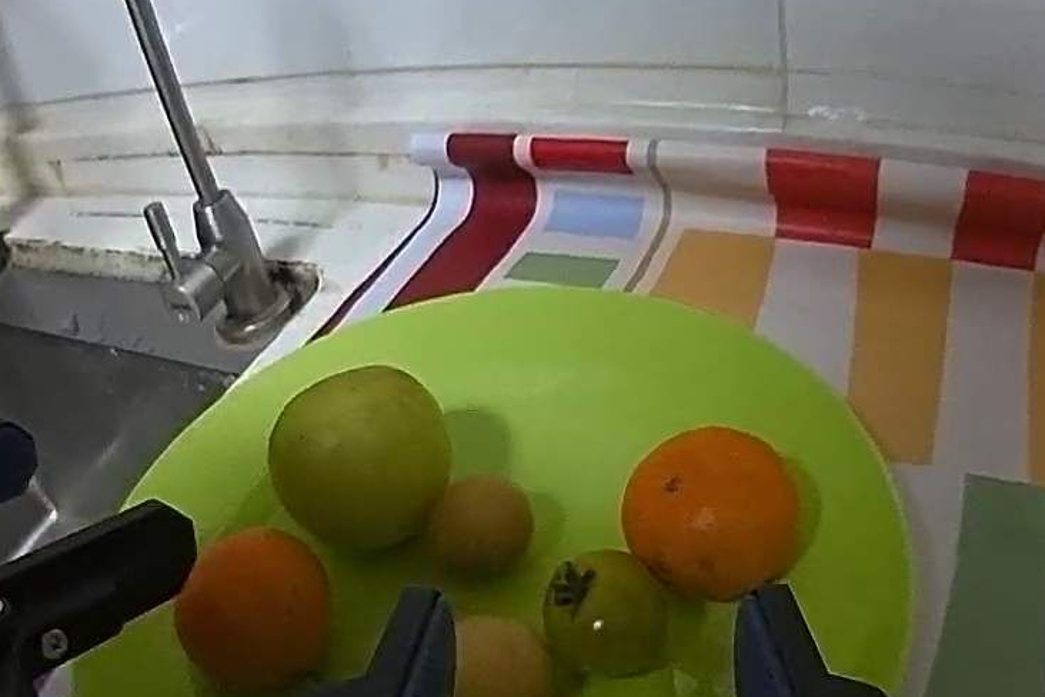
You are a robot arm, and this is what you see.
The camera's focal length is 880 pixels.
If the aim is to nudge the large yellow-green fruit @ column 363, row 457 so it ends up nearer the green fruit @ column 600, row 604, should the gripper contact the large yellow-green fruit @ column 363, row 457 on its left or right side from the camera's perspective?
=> left
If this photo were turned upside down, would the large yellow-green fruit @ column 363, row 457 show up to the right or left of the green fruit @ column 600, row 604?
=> right
